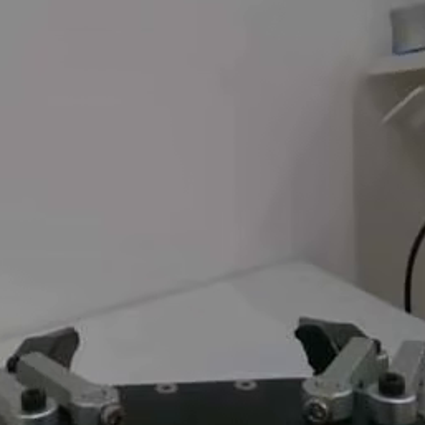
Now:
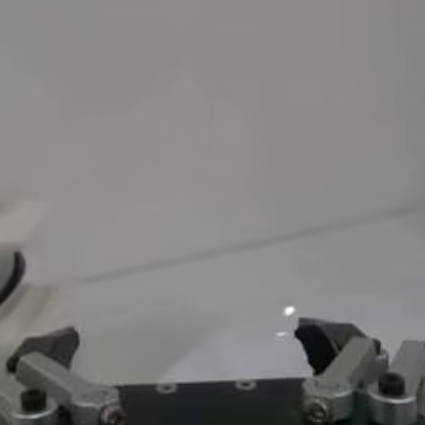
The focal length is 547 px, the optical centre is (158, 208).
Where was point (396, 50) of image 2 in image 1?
[218, 99]
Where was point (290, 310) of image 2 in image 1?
hidden
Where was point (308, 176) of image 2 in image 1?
[131, 237]
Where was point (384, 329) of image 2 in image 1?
hidden
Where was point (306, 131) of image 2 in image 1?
[127, 185]
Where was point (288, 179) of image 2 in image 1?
[108, 241]
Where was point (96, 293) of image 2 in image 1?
out of view
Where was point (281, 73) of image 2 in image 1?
[96, 119]
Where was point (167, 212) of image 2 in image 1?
out of view
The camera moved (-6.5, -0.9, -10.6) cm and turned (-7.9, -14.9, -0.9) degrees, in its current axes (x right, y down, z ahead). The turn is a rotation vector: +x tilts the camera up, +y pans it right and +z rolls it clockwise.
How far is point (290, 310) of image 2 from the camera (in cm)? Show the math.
Same point in image 1: hidden, so can't triangulate
Depth by eye ~ 54.0 cm
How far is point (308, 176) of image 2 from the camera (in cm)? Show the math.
Same point in image 1: (131, 237)
Lens distortion: small
Corrected for the turn = (131, 237) rotated by (7.9, 14.9, 0.9) degrees = (275, 162)
Shift in x = 275 - 308 = -33 px
Pixels from centre = 275 - 158 = 117 px
Depth = (focal length * move right - pixels from centre * move ahead) / shift = (547 * (-6.5) - 117 * (-10.6)) / (-33) = (-3555.5 - (-1240.2)) / (-33) = -2315.3 / (-33) = 70.2 cm
